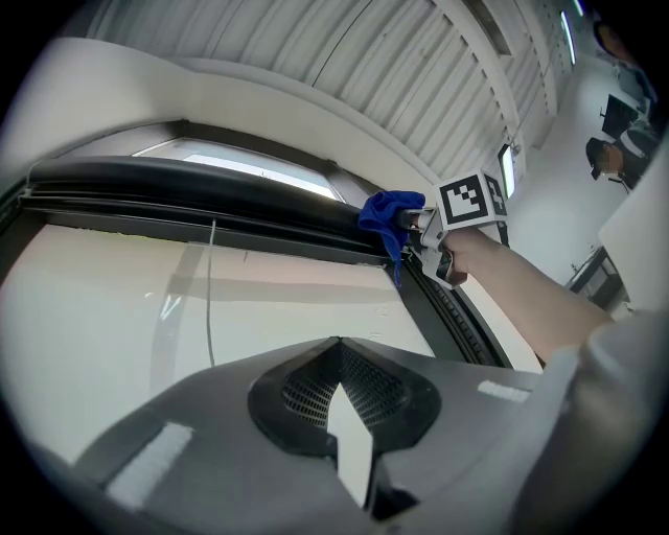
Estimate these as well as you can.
(1) depth of the cloth at (390,215)
Solution: Approximately 10.1 inches.
(2) Determine whether point (282,218) is positioned at a distance of less than 10 inches from the camera. Yes or no?
Solution: Yes.
(3) quick check: point (301,378) or point (473,240) closer to cam?
Solution: Point (301,378).
(4) Range to point (386,145)?
Solution: Approximately 41.0 inches.
(5) Along the viewing direction, how far away is point (331,246)?
Solution: Approximately 9.3 inches.
(6) Could you estimate how far point (235,187) is from the camera?
Solution: Approximately 6.6 inches.
(7) distance the cloth at (390,215) and point (235,187)
Solution: Approximately 9.3 inches.
